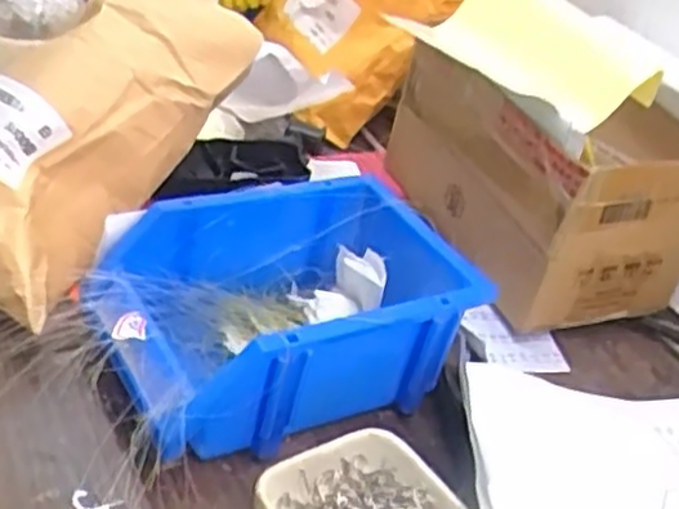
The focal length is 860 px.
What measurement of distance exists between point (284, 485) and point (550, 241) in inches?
8.44

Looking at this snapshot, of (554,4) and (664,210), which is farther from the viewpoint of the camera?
(554,4)

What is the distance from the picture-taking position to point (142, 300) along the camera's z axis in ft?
1.420

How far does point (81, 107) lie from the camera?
0.453 meters

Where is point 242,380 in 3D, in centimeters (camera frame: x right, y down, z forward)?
(-4.3, 5.6, 37.7)

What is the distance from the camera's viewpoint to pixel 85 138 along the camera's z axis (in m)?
0.464

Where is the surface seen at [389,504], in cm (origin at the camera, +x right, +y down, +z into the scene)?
(2.2, 10.9, 37.6)

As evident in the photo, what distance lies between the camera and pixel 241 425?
0.393 meters

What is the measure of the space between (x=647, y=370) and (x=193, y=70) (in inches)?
13.24

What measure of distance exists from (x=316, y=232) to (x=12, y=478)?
0.677 feet

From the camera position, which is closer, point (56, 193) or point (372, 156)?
point (56, 193)

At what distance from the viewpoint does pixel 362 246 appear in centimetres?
50.6

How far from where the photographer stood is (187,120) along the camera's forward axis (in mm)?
495

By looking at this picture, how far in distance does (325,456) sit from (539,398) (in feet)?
0.571

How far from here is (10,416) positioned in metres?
0.402

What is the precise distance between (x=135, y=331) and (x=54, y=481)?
0.076 metres

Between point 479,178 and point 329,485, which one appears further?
point 479,178

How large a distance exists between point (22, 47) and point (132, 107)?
0.326 feet

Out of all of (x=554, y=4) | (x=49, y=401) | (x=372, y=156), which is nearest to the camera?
(x=49, y=401)

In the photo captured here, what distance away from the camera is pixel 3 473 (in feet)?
1.250

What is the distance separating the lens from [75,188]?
47.1 cm

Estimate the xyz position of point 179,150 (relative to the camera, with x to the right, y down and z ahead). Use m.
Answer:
(-0.095, -0.062, 0.504)

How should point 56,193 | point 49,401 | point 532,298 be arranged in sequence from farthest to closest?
point 532,298
point 56,193
point 49,401
